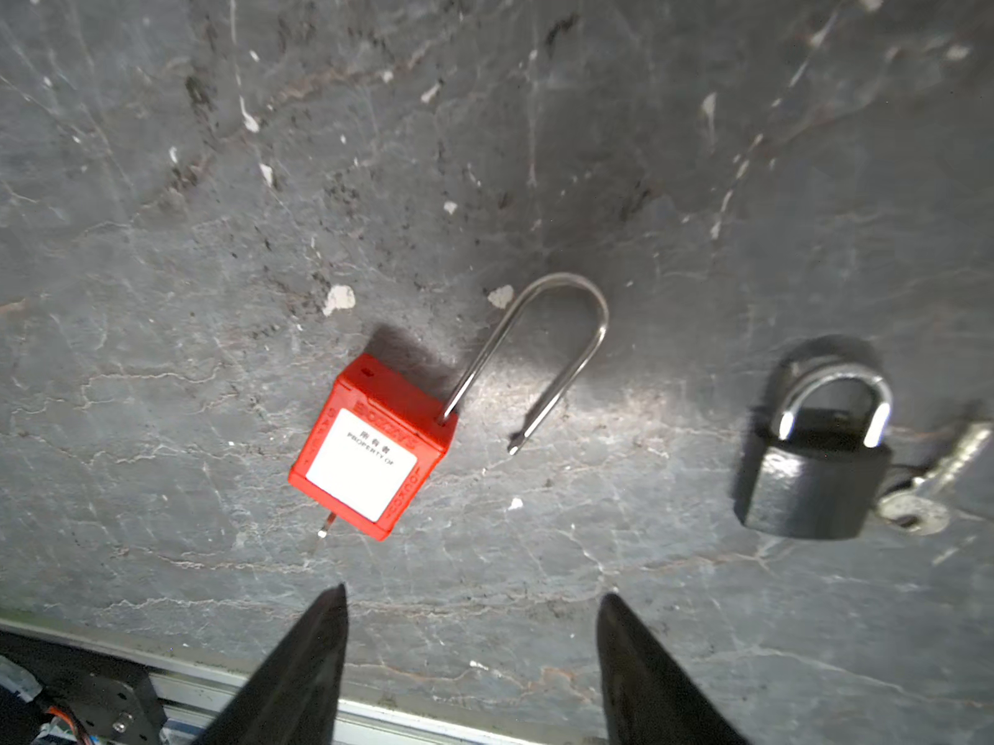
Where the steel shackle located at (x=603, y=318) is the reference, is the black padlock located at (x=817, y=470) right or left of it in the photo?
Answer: right
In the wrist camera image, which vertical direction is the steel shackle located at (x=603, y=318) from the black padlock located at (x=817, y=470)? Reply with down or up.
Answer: up
